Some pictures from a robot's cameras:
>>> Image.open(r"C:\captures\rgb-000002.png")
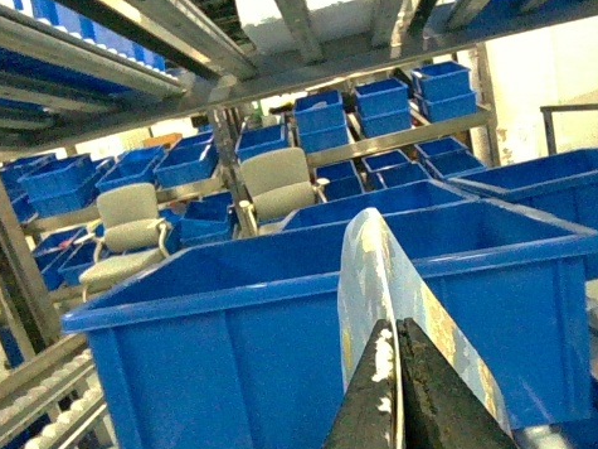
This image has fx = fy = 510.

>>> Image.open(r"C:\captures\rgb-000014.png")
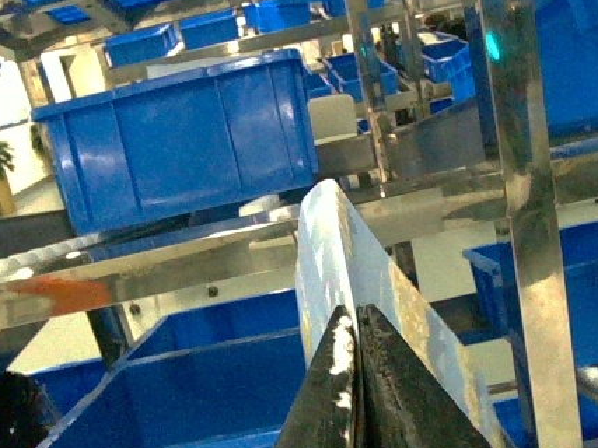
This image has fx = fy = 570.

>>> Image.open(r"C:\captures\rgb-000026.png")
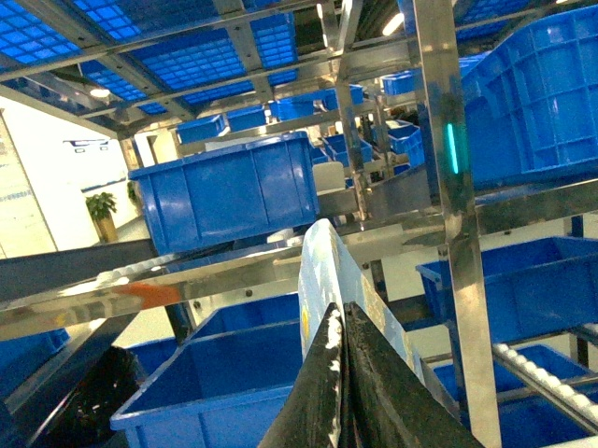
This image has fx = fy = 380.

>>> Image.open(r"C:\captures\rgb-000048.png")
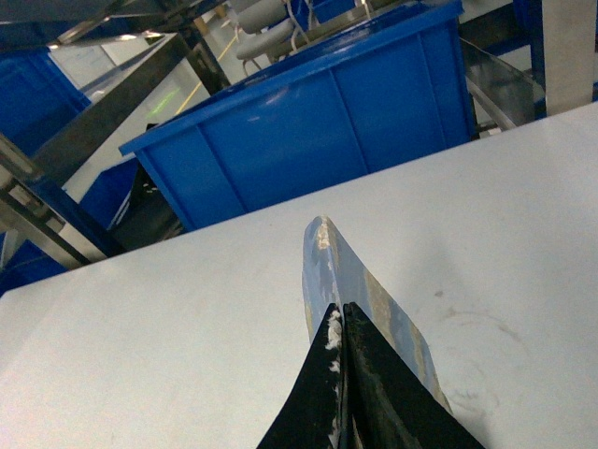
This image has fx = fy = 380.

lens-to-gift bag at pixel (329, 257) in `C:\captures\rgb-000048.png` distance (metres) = 0.125
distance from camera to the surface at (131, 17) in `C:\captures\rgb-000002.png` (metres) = 0.686
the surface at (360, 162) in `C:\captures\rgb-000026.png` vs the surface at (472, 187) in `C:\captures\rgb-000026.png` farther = surface at (360, 162) in `C:\captures\rgb-000026.png`
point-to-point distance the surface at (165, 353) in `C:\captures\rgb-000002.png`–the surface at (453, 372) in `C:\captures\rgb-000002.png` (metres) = 0.415
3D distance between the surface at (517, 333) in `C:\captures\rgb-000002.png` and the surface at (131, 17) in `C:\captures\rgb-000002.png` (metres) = 0.609
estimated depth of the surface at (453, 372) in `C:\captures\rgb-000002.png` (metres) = 0.078
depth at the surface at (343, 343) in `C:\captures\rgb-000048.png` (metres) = 0.084
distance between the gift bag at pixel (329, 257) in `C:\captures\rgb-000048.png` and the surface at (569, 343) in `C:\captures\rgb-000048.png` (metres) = 0.189
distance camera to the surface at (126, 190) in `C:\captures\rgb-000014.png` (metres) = 0.735
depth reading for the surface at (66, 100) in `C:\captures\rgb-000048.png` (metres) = 0.789
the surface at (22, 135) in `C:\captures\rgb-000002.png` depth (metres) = 1.117
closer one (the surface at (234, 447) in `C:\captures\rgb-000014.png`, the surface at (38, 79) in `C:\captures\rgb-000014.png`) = surface at (234, 447) in `C:\captures\rgb-000014.png`
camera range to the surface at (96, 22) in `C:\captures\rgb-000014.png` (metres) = 1.033
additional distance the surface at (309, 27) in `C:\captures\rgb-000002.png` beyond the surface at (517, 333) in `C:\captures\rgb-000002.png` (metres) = 0.380
